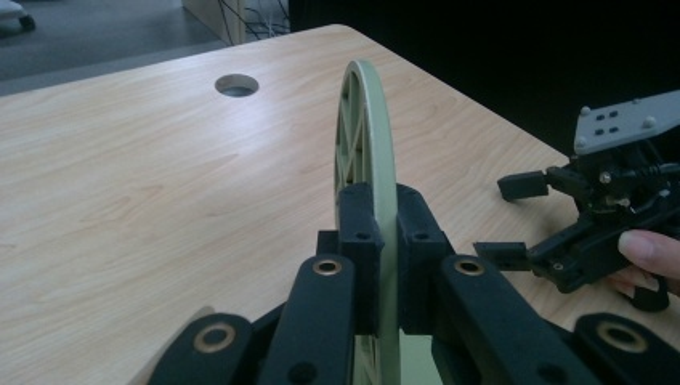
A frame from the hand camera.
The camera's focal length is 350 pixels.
**Question:** camera distance: pixel (382, 287) less than pixel (483, 119)?
**Answer:** yes

**Question:** Give me the depth of pixel (98, 23). [cm] Roughly is fine.
**Answer:** 157 cm

**Question:** Distance from pixel (24, 116) to pixel (98, 23)? [cm] Roughly is fine.
**Answer:** 165 cm

**Question:** I'd like to know which is nearer the camera: pixel (132, 300) or pixel (69, 214).
**Answer:** pixel (132, 300)

**Question:** Are the camera and pixel (24, 116) separated by more than 20 cm?
**Answer:** yes

**Question:** Camera-to-pixel (58, 251) range? [cm] Roughly is fine.
**Answer:** 24 cm

**Question:** Find the distance between pixel (483, 119) and pixel (382, 287). [cm] Roughly is fine.
**Answer:** 40 cm

